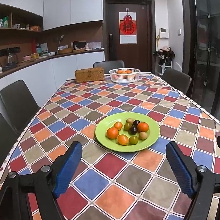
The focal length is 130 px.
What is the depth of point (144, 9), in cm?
200.5
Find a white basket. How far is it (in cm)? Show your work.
Pixel: (125, 78)
Opposite edges: (110, 75), (139, 75)
Size in pixels = 139 - 110 = 29 px
Real size ≈ 23.7 cm
Distance from the camera = focal length × real size / size in pixels = 130 × 23.7 / 29 = 106.2 cm
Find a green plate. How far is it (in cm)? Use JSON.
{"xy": [104, 137], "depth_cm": 40.7}
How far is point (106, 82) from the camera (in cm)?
101.7
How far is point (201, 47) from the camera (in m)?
1.509
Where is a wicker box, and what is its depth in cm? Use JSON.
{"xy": [89, 74], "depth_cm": 103.8}
